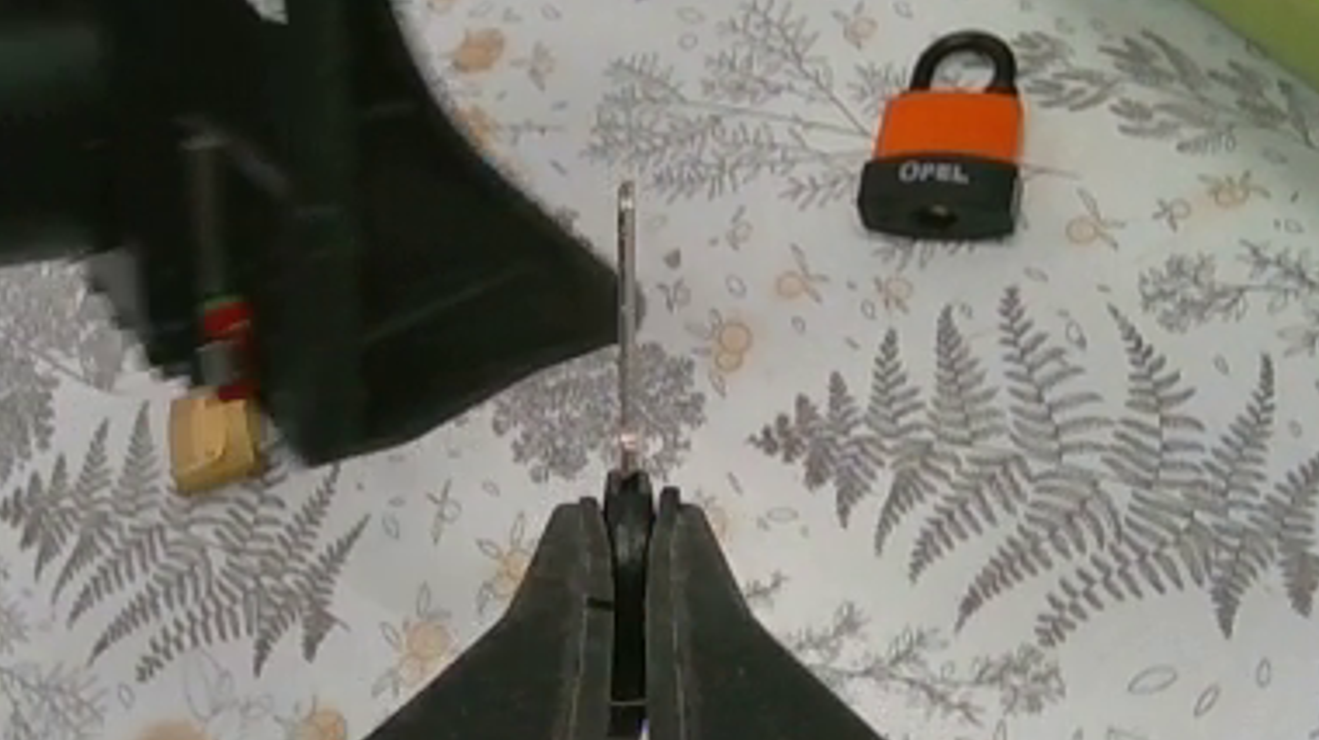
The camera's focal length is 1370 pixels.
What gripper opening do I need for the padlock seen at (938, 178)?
42 millimetres.

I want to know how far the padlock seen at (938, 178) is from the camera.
396 millimetres.

